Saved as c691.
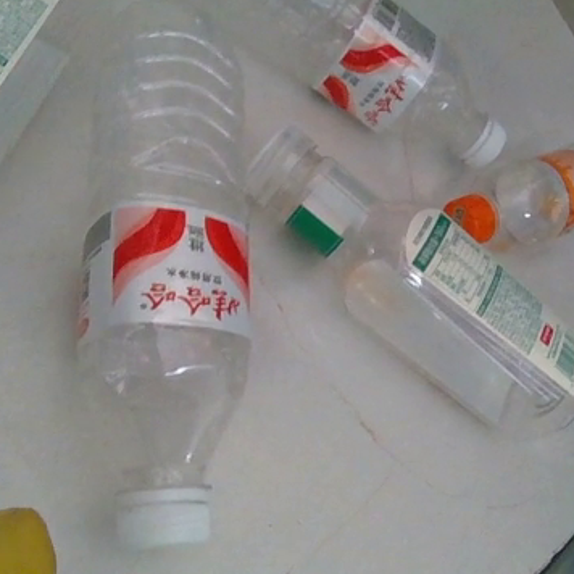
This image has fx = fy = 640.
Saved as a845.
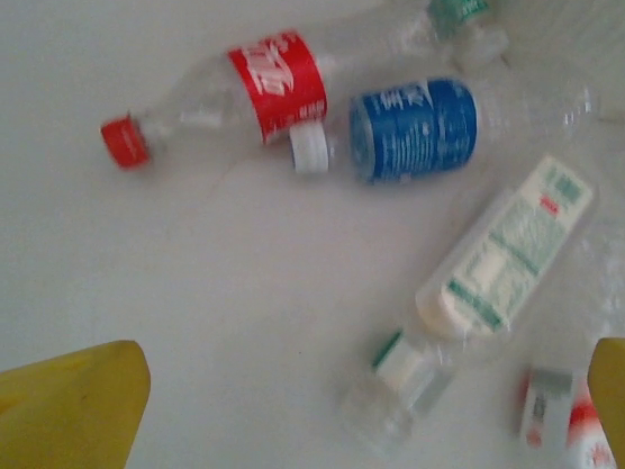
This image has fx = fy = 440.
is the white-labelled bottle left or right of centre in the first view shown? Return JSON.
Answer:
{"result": "left"}
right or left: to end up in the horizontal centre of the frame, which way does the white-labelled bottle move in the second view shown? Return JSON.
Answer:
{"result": "left"}
